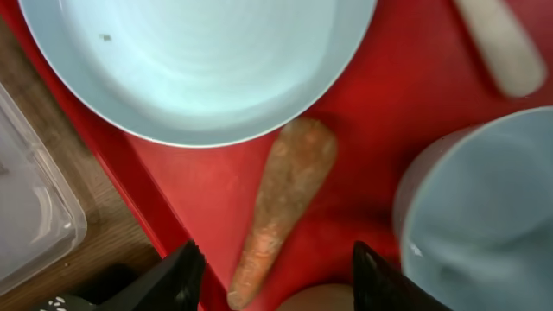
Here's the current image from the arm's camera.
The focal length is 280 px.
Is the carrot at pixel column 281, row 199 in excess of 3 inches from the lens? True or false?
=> True
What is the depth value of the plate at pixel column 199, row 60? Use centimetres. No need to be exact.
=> The plate at pixel column 199, row 60 sits 16 centimetres from the camera.
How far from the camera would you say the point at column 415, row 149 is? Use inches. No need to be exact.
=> The estimated depth of the point at column 415, row 149 from the camera is 7 inches.
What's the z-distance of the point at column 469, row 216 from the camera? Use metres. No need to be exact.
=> The estimated depth of the point at column 469, row 216 from the camera is 0.17 metres.
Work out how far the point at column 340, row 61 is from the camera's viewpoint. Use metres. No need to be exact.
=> The point at column 340, row 61 has a depth from the camera of 0.14 metres.
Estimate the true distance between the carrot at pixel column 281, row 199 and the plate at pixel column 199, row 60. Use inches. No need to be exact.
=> The Euclidean distance from the carrot at pixel column 281, row 199 to the plate at pixel column 199, row 60 measures 4 inches.
